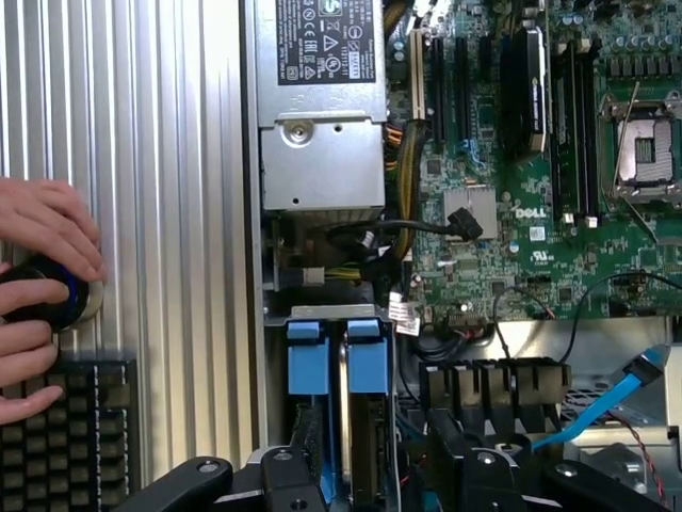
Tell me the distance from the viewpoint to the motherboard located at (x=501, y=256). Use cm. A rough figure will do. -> roughly 36 cm
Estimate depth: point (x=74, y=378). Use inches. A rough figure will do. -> roughly 14 in
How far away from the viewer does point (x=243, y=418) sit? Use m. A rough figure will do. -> roughly 0.39 m
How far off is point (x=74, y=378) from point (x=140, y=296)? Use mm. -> roughly 85 mm
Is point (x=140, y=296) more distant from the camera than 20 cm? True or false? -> true
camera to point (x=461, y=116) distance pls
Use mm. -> roughly 356 mm
